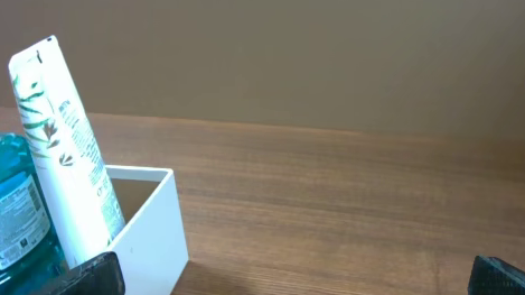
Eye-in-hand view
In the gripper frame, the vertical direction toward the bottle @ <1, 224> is down.
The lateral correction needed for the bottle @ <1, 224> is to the left.
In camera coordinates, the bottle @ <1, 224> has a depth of 11 inches.
